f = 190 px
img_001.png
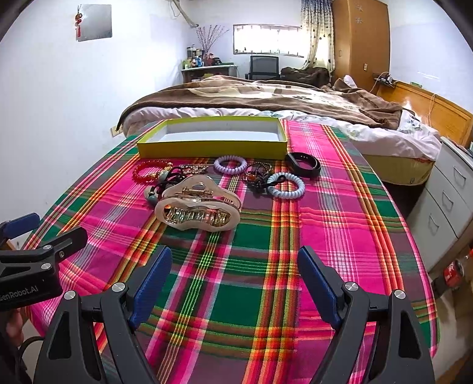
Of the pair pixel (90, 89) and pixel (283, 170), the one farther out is pixel (90, 89).
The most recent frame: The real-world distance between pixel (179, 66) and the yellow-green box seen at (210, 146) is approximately 2.67 meters.
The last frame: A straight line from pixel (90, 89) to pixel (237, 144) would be 1.54 meters long.
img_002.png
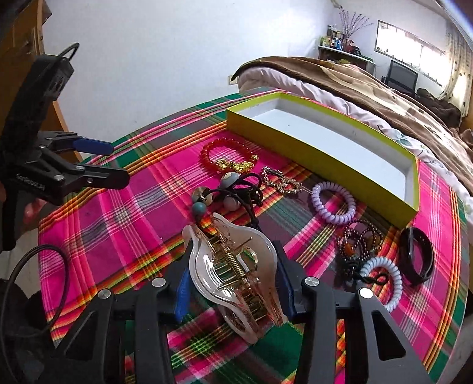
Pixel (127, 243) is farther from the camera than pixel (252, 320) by 0.06 meters.
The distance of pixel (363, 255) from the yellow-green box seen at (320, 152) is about 0.11 meters.
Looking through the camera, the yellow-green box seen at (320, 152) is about 0.18 meters away.
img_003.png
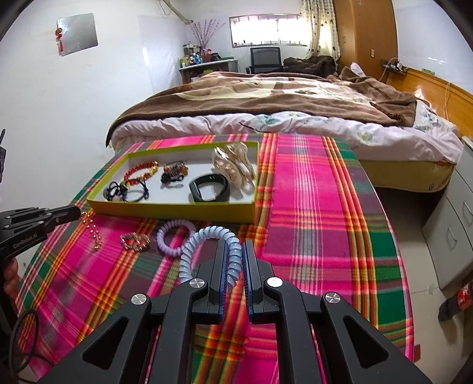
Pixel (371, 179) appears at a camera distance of 0.61 meters.
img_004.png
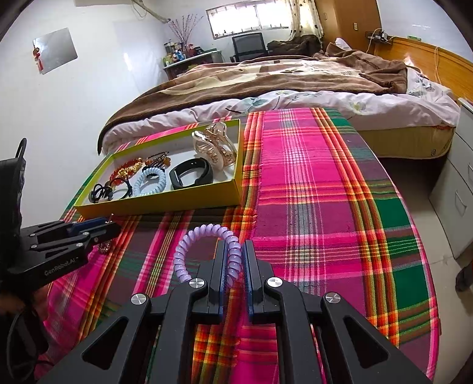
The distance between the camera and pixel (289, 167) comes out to 0.22 meters.
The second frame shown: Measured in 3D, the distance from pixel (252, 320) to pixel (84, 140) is 0.26 meters.
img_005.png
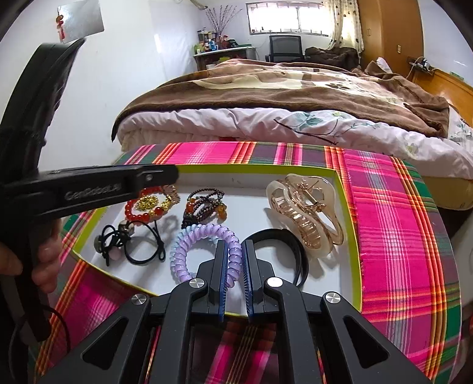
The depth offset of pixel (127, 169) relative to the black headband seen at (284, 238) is -0.07 meters.
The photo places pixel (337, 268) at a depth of 0.14 meters.
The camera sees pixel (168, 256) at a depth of 0.17 meters.
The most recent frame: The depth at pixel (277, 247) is 0.16 meters.
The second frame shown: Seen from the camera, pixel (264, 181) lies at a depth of 0.20 meters.
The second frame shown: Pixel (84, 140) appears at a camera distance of 0.17 meters.
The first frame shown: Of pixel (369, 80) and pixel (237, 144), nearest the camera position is pixel (237, 144).
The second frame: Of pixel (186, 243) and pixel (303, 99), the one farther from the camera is pixel (303, 99).
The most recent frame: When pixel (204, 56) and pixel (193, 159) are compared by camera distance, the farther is pixel (204, 56).
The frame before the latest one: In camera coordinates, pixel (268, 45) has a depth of 1.82 meters.
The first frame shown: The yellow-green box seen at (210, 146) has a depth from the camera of 0.31 meters.
